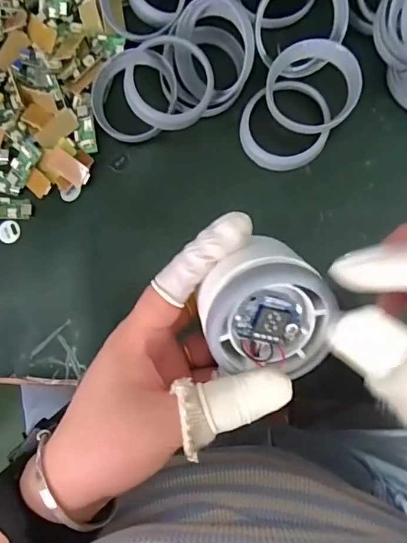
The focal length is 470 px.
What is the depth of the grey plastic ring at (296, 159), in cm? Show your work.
Endpoints: (245, 106), (318, 155)
Actual size ≈ 6.0 cm
Size in pixels = √((318 − 245)² + (155 − 106)²) = 88 px
Distance = focal length × actual size / size in pixels = 470 × 6.0 / 88 = 32.0 cm
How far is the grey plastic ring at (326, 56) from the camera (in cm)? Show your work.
Endpoints: (265, 86), (362, 86)
Actual size ≈ 6.5 cm
Size in pixels = 362 − 265 = 97 px
Distance = focal length × actual size / size in pixels = 470 × 6.5 / 97 = 31.5 cm
